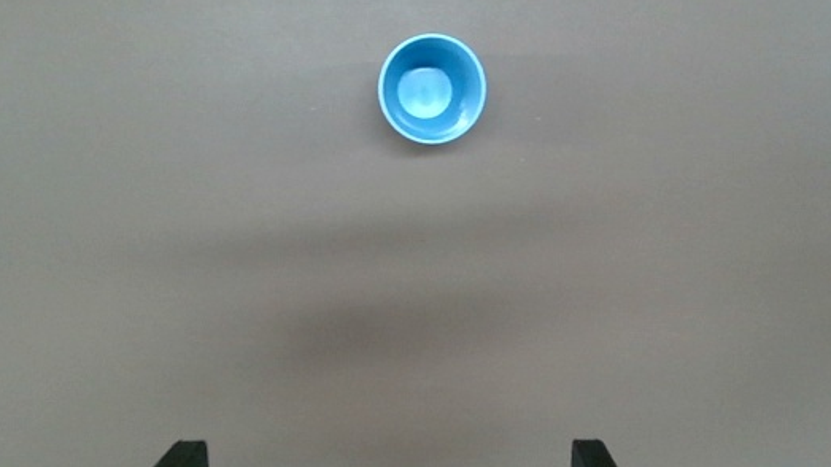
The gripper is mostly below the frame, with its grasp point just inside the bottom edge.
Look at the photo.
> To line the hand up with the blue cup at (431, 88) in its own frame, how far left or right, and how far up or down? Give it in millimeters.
Go 10mm right and 146mm up.
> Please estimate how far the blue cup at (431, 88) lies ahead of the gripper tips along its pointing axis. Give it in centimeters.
39.6cm more.
